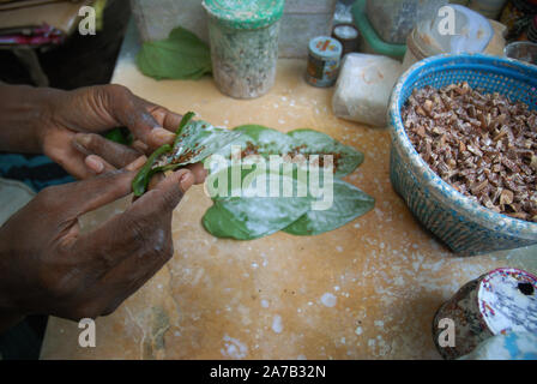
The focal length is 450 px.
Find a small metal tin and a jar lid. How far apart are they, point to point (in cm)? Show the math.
Small metal tin: pixel (324, 61), depth ≈ 58.2 cm
Jar lid: pixel (325, 47), depth ≈ 58.0 cm
Difference in the image plane ≈ 1.8 cm
Depth difference = 58.2 - 58.0 = 0.2 cm
Total distance = √(difference in the image plane² + depth difference²) = √(1.8² + 0.2²) = 1.8 cm
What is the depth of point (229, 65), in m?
0.564
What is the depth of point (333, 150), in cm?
53.4
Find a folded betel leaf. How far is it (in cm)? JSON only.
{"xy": [183, 149], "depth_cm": 39.2}
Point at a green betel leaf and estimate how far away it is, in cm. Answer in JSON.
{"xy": [255, 209], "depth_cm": 47.6}
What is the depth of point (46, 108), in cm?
44.5
